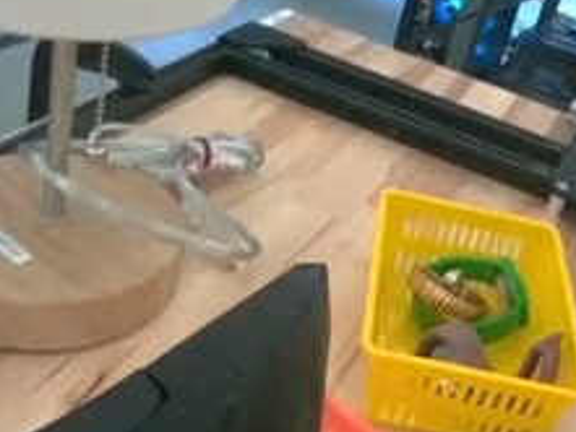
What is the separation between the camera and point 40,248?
461 mm

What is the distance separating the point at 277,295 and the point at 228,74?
67.5 cm

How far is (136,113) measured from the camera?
0.657 metres

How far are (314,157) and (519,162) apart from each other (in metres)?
0.170

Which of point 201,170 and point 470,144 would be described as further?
point 470,144

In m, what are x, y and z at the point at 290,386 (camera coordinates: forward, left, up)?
(0.084, -0.001, -0.016)

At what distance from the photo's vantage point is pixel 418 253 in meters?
0.524

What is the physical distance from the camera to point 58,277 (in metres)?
0.446

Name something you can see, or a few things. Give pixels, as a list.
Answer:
- green ring [462,290]

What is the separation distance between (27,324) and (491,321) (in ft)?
0.794

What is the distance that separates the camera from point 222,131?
66.7 centimetres

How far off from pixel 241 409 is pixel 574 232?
600 mm

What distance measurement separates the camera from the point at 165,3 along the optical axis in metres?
0.363

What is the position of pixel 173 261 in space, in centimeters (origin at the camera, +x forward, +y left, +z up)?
(47.6, 5.9, -2.4)

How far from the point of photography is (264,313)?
89 mm

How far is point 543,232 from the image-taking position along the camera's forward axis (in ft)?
1.670

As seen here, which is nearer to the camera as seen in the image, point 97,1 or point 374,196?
point 97,1

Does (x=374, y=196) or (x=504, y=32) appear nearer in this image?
(x=374, y=196)
